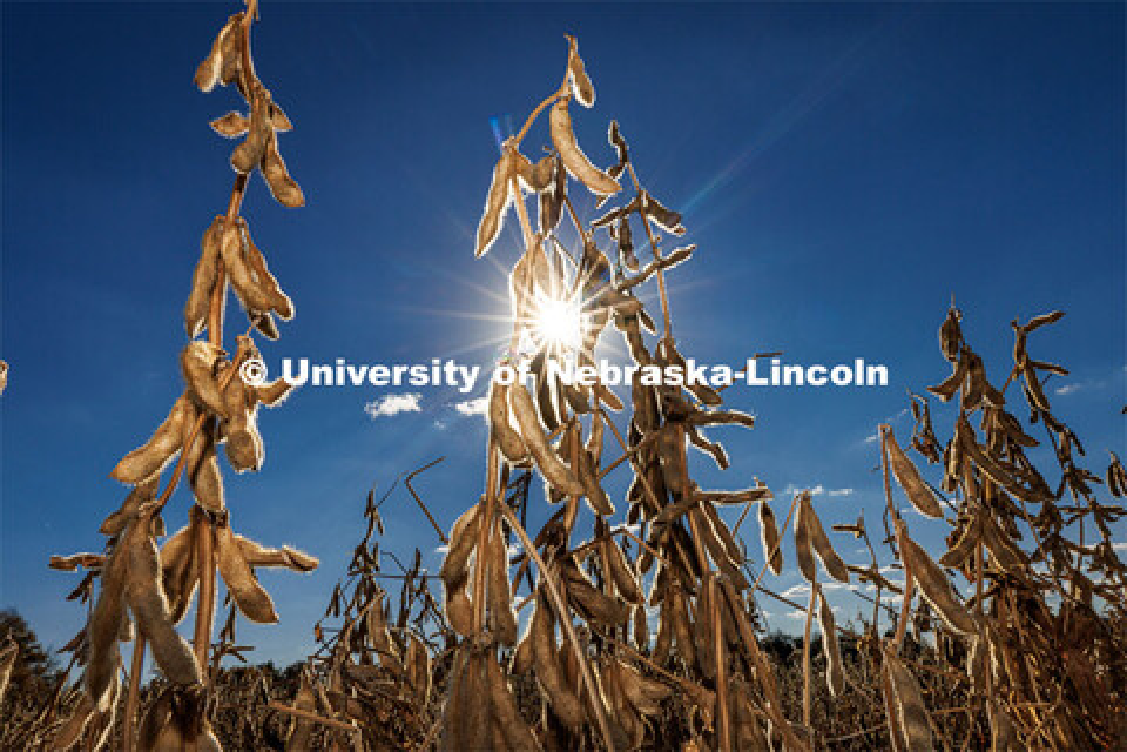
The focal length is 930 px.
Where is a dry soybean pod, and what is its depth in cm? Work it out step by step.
Location: (156, 607)
Opposite edges: (135, 522), (179, 682)
Size in the image = √((179 - 135)² + (682 - 522)²) = 166 px
Real size ≈ 5.2 cm
Distance = focal length · real size / size in the image = 930 · 5.2 / 166 = 29.1 cm
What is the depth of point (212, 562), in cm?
32.3
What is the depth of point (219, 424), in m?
0.33
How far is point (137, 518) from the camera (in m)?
0.31
